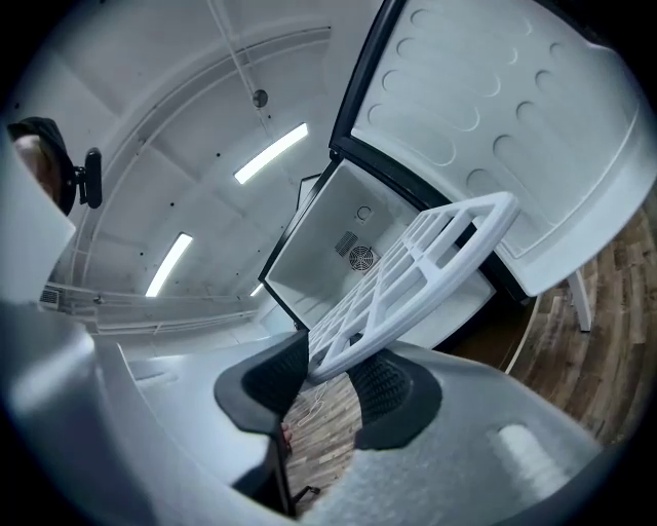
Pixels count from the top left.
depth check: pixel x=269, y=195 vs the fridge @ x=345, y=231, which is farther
Pixel x=269, y=195.
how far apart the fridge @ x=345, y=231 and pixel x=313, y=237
Approximately 0.13 meters.
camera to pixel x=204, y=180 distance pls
Approximately 1.89 meters.
